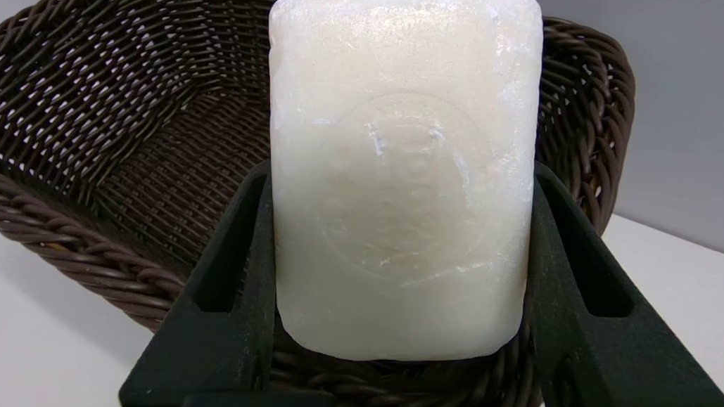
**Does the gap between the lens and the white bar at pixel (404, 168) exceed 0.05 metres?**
Yep.

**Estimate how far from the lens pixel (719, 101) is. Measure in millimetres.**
203 millimetres.

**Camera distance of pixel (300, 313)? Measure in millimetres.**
113 millimetres.

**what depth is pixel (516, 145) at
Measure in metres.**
0.099 metres.

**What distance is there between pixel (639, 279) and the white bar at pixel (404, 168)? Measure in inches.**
8.6 inches.

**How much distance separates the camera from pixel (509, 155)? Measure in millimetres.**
99 millimetres.

